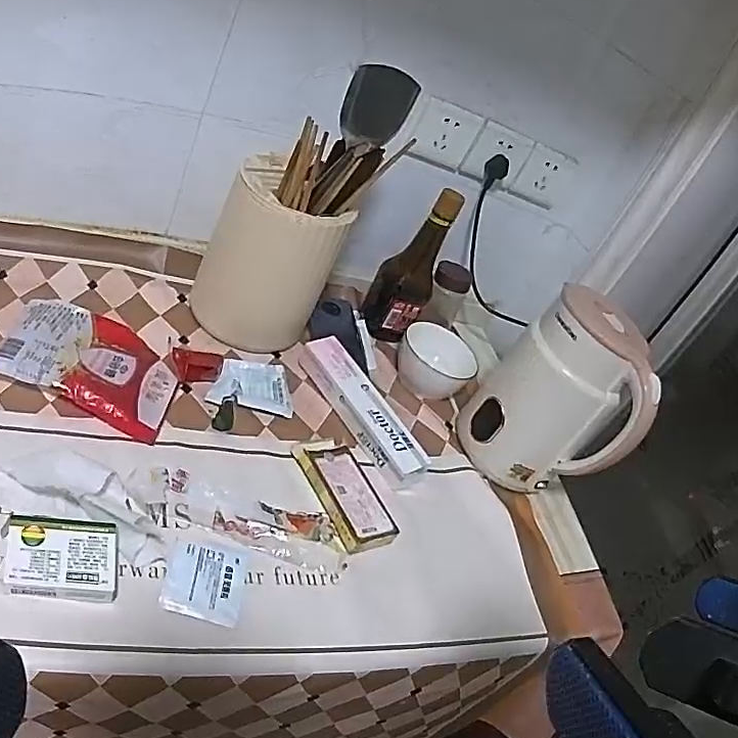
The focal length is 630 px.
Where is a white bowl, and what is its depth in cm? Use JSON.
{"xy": [435, 361], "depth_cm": 83.3}
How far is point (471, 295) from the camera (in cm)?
96.8
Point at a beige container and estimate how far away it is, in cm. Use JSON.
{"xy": [266, 269], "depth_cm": 71.3}
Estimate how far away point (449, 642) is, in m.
0.624
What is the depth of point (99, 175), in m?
0.734
